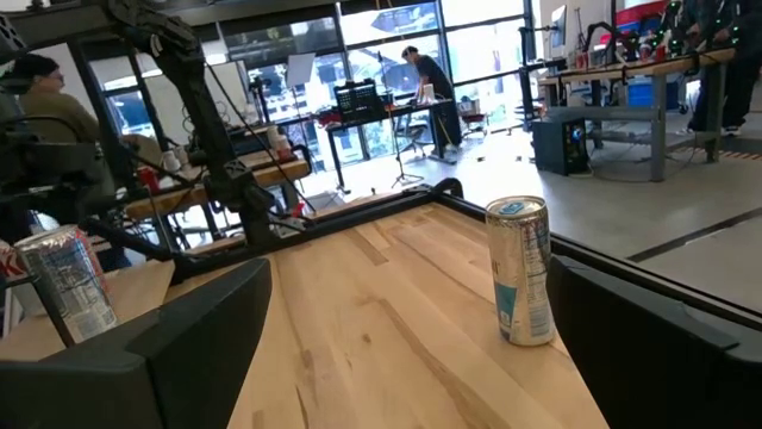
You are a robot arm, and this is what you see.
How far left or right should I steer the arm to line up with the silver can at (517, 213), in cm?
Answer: Just about 10.4 cm to the right.
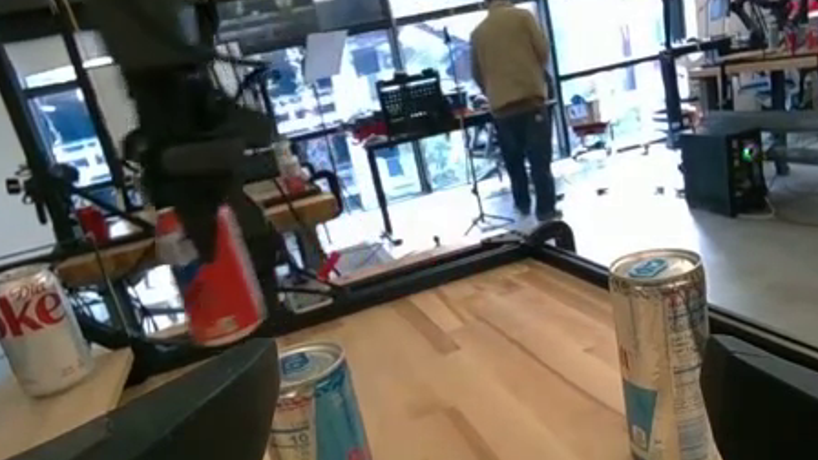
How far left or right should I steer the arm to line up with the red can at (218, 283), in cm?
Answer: Just about 20.4 cm to the left.
